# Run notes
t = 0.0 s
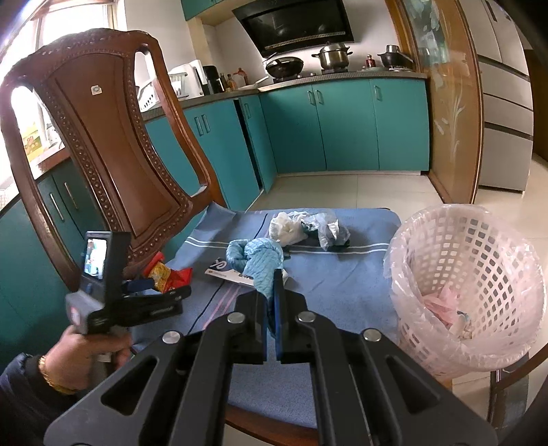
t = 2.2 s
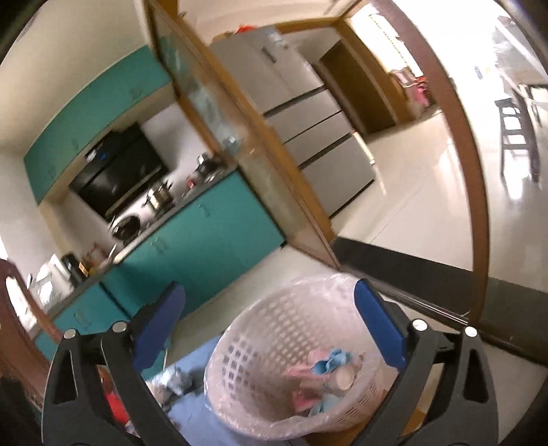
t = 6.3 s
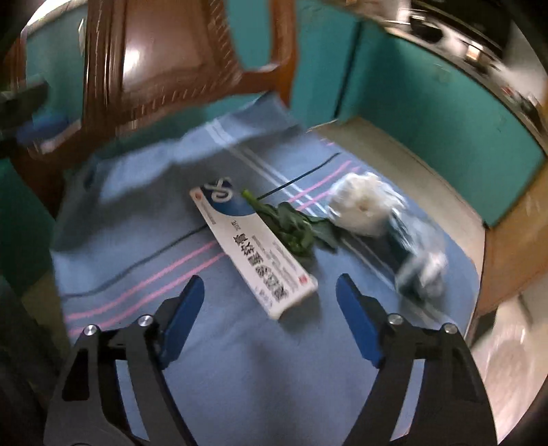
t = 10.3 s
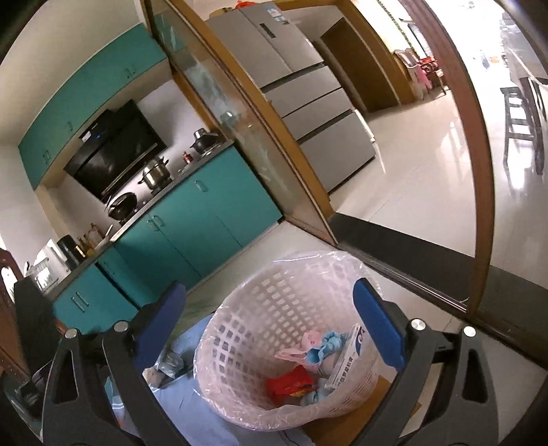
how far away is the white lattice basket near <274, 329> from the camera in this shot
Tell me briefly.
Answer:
Depth: 0.38 metres.
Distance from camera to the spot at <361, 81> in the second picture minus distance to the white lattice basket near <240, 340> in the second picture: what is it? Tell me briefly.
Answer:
2.72 metres more distance.
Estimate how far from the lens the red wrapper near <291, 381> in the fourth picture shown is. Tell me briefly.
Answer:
Maybe 0.27 metres.
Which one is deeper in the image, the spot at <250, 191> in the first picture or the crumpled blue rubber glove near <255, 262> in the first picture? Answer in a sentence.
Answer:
The spot at <250, 191> in the first picture, it's more distant.
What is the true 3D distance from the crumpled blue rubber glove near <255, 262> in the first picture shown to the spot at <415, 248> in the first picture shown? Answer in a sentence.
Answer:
They're about 0.26 metres apart.
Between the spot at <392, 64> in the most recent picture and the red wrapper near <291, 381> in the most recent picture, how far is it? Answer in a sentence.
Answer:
I'd say 4.12 metres.
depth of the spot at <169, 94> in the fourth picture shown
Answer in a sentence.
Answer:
Its depth is about 1.65 metres.
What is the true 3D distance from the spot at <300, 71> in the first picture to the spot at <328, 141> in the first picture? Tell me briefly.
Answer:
Best guess: 0.68 metres.
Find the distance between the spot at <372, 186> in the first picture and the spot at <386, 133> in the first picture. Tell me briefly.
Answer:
Looks like 0.41 metres.
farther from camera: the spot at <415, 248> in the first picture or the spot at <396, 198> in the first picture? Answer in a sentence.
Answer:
That would be the spot at <396, 198> in the first picture.
